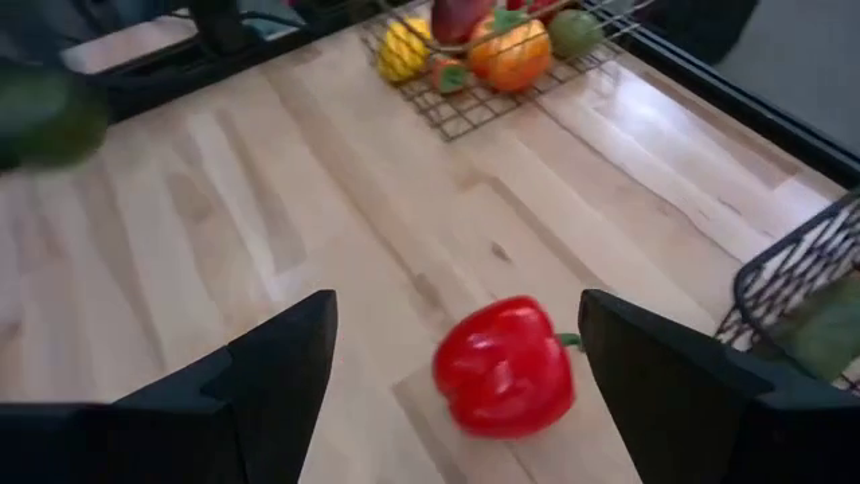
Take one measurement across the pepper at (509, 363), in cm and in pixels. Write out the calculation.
True span ≈ 7.2 cm
Opposite edges: (481, 309), (543, 429)
Span in pixels = √((543 - 481)² + (429 - 309)²) = 135 px
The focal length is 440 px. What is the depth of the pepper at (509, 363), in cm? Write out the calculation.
Distance from the camera = focal length × true span / span in pixels = 440 × 7.2 / 135 = 23.5 cm
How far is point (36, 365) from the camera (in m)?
0.325
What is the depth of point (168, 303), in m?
0.348
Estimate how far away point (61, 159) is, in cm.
20.7
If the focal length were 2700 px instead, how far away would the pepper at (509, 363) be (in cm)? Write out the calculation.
Distance from the camera = focal length × true span / span in pixels = 2700 × 7.2 / 135 = 144.0 cm
